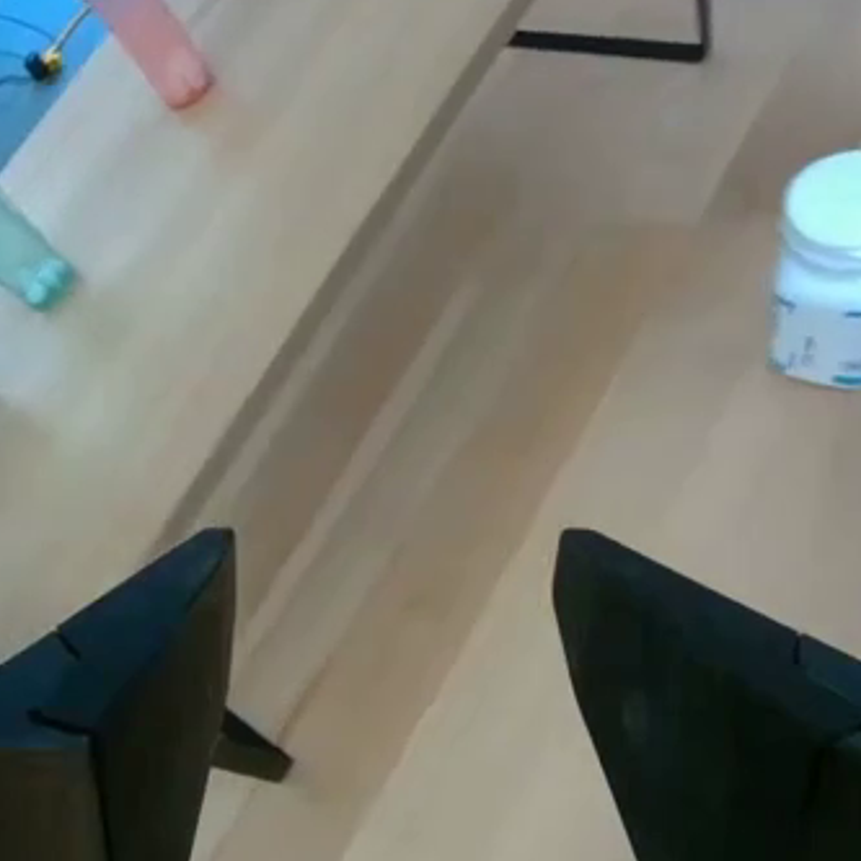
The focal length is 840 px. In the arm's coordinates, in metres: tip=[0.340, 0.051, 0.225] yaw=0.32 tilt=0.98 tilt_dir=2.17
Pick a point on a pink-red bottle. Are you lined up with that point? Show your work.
Pink-red bottle: pixel (146, 14)
Where the gripper would land, going straight down: (601, 825)
Error right in the image ~ -0.095 m
Error up in the image ~ 0.251 m
Image right, in the arm's axes = (cos(yaw), sin(yaw)) = (cos(0.32), sin(0.32)) = (0.949, 0.315)
Image up, in the arm's axes = (-sin(yaw), cos(yaw)) = (-0.315, 0.949)
Move = error right * image right + error up * image up = -0.095 * (0.949, 0.315) + 0.251 * (-0.315, 0.949) = (-0.169, 0.208) m
Target = tip + move = (0.340, 0.051) + (-0.169, 0.208) = (0.171, 0.259) m
Length of the move = sqrt((-0.169)**2 + 0.208**2) = 0.268 m
Lined up (within 0.02 m)? 0.268 >= 0.02, so no
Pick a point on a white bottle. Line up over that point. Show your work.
White bottle: pixel (859, 195)
Where the gripper would land, going straight down: (601, 825)
Error right in the image ~ 0.120 m
Error up in the image ~ 0.165 m
Image right, in the arm's axes = (cos(yaw), sin(yaw)) = (cos(0.32), sin(0.32)) = (0.949, 0.315)
Image up, in the arm's axes = (-sin(yaw), cos(yaw)) = (-0.315, 0.949)
Move = error right * image right + error up * image up = 0.120 * (0.949, 0.315) + 0.165 * (-0.315, 0.949) = (0.062, 0.194) m
Target = tip + move = (0.340, 0.051) + (0.062, 0.194) = (0.402, 0.245) m
Length of the move = sqrt(0.062**2 + 0.194**2) = 0.204 m
Lined up before the move (within 0.02 m)? 0.204 >= 0.02, so no
